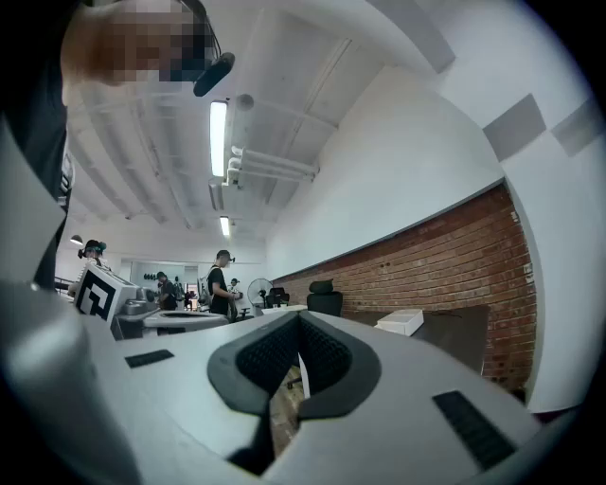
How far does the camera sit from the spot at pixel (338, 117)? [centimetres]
162.6 centimetres.
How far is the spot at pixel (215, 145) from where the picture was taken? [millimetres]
1593 millimetres.
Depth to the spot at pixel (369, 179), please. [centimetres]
129.7 centimetres.
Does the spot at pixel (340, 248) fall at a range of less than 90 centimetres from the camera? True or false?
False.
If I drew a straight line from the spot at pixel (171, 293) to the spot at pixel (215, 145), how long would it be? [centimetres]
356.8 centimetres.
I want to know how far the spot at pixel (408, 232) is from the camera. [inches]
42.2 inches.
